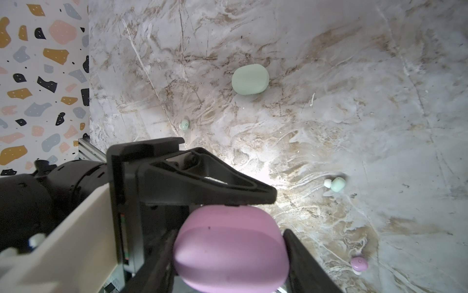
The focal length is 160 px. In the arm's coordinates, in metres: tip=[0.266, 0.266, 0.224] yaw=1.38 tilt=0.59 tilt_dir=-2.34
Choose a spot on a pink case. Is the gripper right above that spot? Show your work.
Pink case: at (230, 246)
Going straight down, the gripper lands at: (228, 238)
Gap right in the image: about 0.008 m
Gap up in the image: about 0.009 m, ignoring height (the point only appears below the landing spot because of the viewpoint)
Image right, in the arm's axes = (cos(yaw), sin(yaw)) = (cos(1.38), sin(1.38)) = (0.190, 0.982)
Image up, in the arm's axes = (-sin(yaw), cos(yaw)) = (-0.982, 0.190)
Move = gap right * image right + gap up * image up = 0.008 * (0.190, 0.982) + 0.009 * (-0.982, 0.190) = (-0.007, 0.010) m
Goal = tip + move = (0.266, 0.266) + (-0.007, 0.010) = (0.259, 0.276) m
Length of the move = sqrt((-0.007)^2 + 0.010^2) = 0.012 m
Lined up (within 0.02 m)? 0.012 < 0.02, so yes
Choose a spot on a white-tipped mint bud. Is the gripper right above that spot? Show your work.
White-tipped mint bud: at (335, 184)
Going straight down, the gripper lands at: (228, 238)
Gap right in the image: about 0.068 m
Gap up in the image: about -0.026 m, ignoring height (the point only appears above the landing spot because of the viewpoint)
Image right, in the arm's axes = (cos(yaw), sin(yaw)) = (cos(1.38), sin(1.38)) = (0.190, 0.982)
Image up, in the arm's axes = (-sin(yaw), cos(yaw)) = (-0.982, 0.190)
Move = gap right * image right + gap up * image up = 0.068 * (0.190, 0.982) + (-0.026) * (-0.982, 0.190) = (0.038, 0.062) m
Goal = tip + move = (0.266, 0.266) + (0.038, 0.062) = (0.304, 0.328) m
Length of the move = sqrt(0.038^2 + 0.062^2) = 0.073 m
Lined up (within 0.02 m)? 0.073 >= 0.02, so no
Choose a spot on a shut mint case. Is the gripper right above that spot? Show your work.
Shut mint case: at (250, 79)
Going straight down, the gripper lands at: (228, 238)
Gap right in the image: about -0.060 m, ignoring height (the point only appears right of the landing spot because of the viewpoint)
Gap up in the image: about 0.119 m
Image right, in the arm's axes = (cos(yaw), sin(yaw)) = (cos(1.38), sin(1.38)) = (0.190, 0.982)
Image up, in the arm's axes = (-sin(yaw), cos(yaw)) = (-0.982, 0.190)
Move = gap right * image right + gap up * image up = -0.060 * (0.190, 0.982) + 0.119 * (-0.982, 0.190) = (-0.128, -0.036) m
Goal = tip + move = (0.266, 0.266) + (-0.128, -0.036) = (0.138, 0.230) m
Length of the move = sqrt((-0.128)^2 + (-0.036)^2) = 0.133 m
Lined up (within 0.02 m)? 0.133 >= 0.02, so no
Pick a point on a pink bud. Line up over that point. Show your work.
Pink bud: at (359, 264)
Going straight down, the gripper lands at: (228, 238)
Gap right in the image: about 0.108 m
Gap up in the image: about -0.137 m
Image right, in the arm's axes = (cos(yaw), sin(yaw)) = (cos(1.38), sin(1.38)) = (0.190, 0.982)
Image up, in the arm's axes = (-sin(yaw), cos(yaw)) = (-0.982, 0.190)
Move = gap right * image right + gap up * image up = 0.108 * (0.190, 0.982) + (-0.137) * (-0.982, 0.190) = (0.155, 0.080) m
Goal = tip + move = (0.266, 0.266) + (0.155, 0.080) = (0.421, 0.346) m
Length of the move = sqrt(0.155^2 + 0.080^2) = 0.174 m
Already lined up (within 0.02 m)? 0.174 >= 0.02, so no
